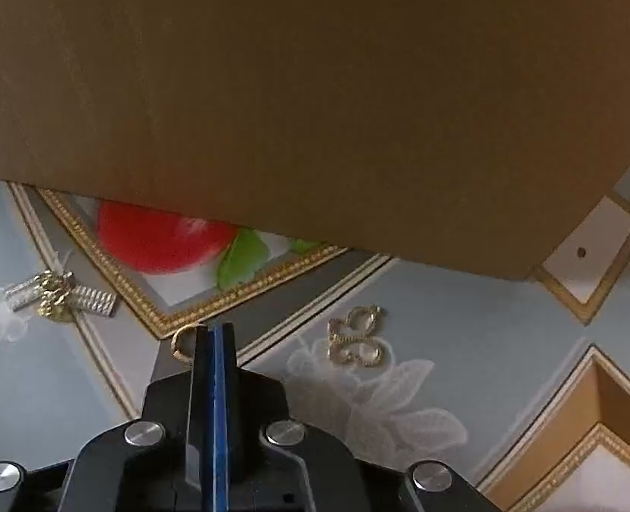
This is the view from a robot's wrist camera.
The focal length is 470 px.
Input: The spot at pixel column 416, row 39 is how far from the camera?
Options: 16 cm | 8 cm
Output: 8 cm
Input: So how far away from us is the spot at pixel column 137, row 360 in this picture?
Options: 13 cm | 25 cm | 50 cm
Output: 13 cm
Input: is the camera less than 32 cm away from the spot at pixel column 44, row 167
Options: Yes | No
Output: Yes
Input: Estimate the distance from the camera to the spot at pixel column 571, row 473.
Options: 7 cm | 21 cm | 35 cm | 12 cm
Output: 12 cm
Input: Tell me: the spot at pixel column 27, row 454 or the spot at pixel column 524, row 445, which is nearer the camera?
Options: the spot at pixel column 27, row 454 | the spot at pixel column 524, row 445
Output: the spot at pixel column 27, row 454
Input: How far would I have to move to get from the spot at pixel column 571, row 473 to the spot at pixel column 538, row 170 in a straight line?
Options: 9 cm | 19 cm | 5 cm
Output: 9 cm
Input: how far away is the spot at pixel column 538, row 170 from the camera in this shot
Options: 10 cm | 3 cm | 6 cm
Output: 10 cm
